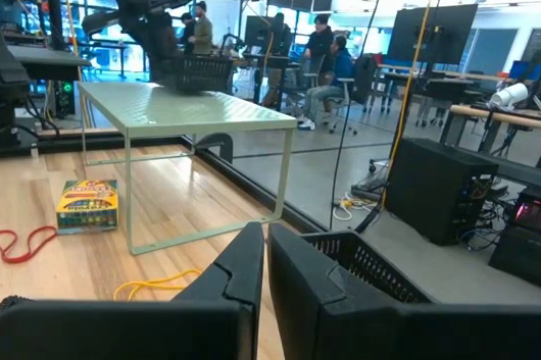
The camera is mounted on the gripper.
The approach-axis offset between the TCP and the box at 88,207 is 0.29 m.
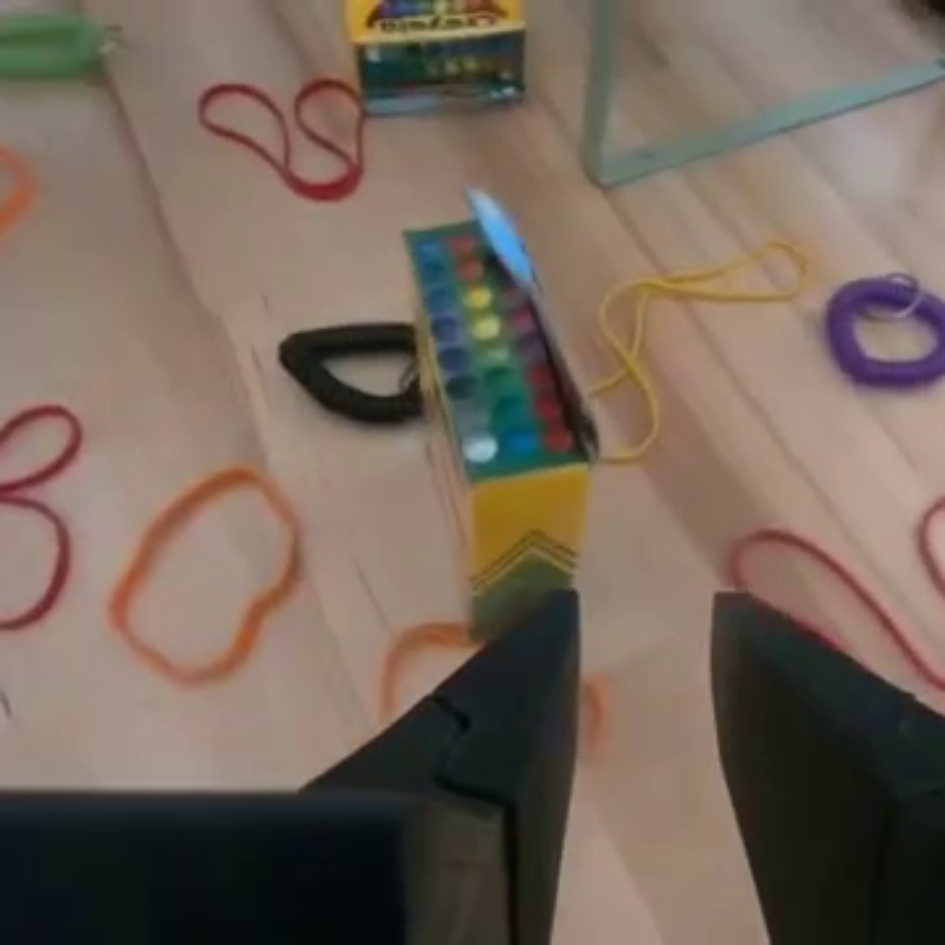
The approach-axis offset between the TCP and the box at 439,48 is 0.30 m.
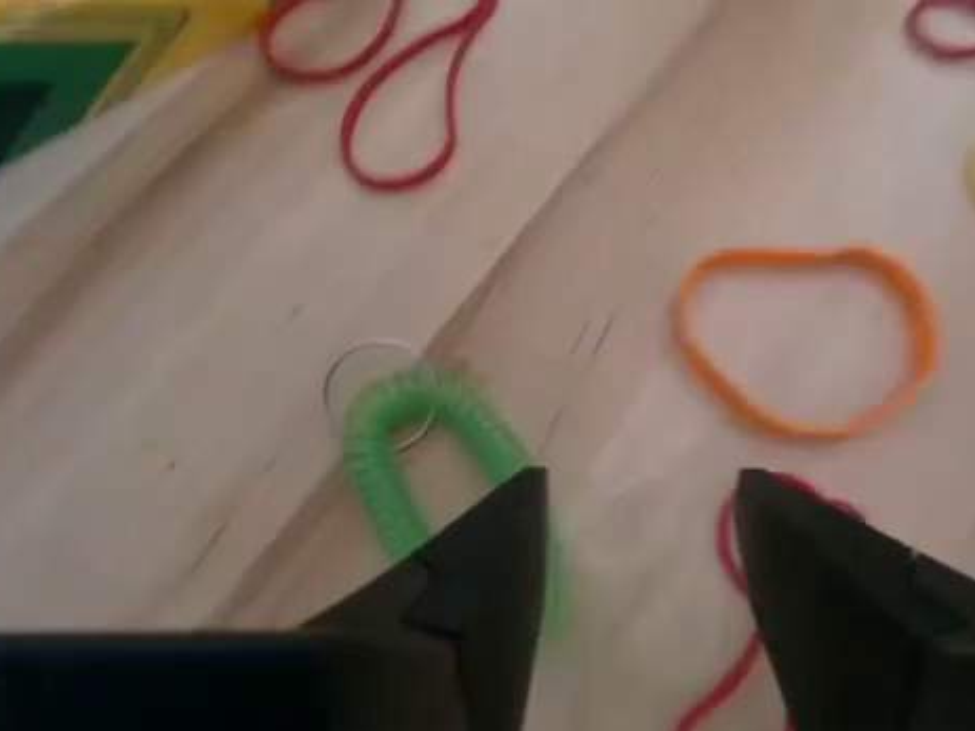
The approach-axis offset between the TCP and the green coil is 0.04 m.
